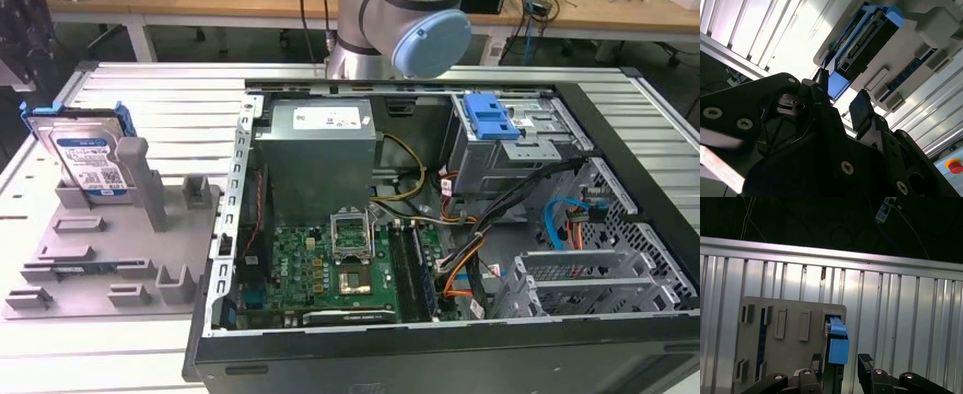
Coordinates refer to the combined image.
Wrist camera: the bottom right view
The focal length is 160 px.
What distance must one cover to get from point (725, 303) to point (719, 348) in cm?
9.1

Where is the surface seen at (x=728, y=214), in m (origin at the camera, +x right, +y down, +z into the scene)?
(-0.729, -0.594, 1.152)

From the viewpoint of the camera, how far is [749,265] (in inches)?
13.03

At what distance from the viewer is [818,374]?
0.411 feet

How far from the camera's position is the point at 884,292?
1.119 feet

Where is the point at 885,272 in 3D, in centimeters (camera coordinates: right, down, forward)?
(11.5, -5.3, 34.2)

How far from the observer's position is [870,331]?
0.339m

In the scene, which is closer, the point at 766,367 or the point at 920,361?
the point at 766,367

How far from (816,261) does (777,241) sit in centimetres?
94.6

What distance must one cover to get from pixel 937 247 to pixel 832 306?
4.081ft

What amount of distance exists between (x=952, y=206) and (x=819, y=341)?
4.903 ft

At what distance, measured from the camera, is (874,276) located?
34.1 cm

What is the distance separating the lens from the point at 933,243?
1.202 m

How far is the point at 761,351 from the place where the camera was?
1.005ft

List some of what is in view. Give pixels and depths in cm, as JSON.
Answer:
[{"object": "disk", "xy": [837, 349], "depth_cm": 17.5}]

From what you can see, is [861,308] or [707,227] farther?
[707,227]

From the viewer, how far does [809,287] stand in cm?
33.5

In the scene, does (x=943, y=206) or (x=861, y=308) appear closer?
(x=861, y=308)
